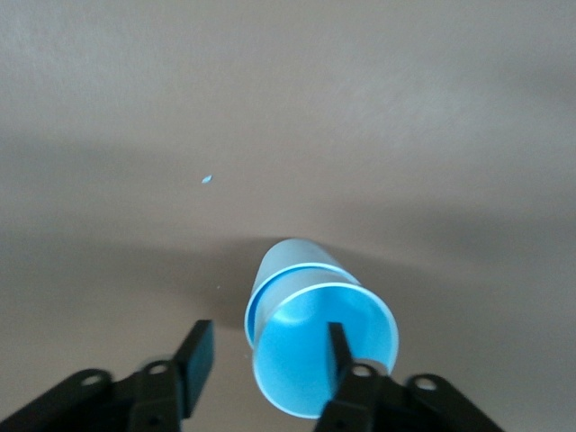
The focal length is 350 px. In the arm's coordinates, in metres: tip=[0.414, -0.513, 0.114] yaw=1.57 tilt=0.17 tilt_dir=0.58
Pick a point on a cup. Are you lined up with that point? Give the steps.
Cup: pixel (302, 292)
Going straight down, the gripper lands at: (264, 269)
Gap right in the image ≈ 0.018 m
Gap up in the image ≈ 0.026 m (measured in the arm's xy plane; from this camera angle, the point appears below the landing spot)
Image right, in the arm's axes = (cos(yaw), sin(yaw)) = (cos(1.57), sin(1.57)) = (0.001, 1.000)
Image up, in the arm's axes = (-sin(yaw), cos(yaw)) = (-1.000, 0.001)
Move = gap right × image right + gap up × image up = 0.018 × (0.001, 1.000) + 0.026 × (-1.000, 0.001) = (-0.026, 0.018) m
Goal = tip + move = (0.414, -0.513) + (-0.026, 0.018) = (0.388, -0.495) m
Distance to move = √((-0.026)² + 0.018²) = 0.032 m
Lined up (within 0.02 m)? 0.032 ≥ 0.02, so no
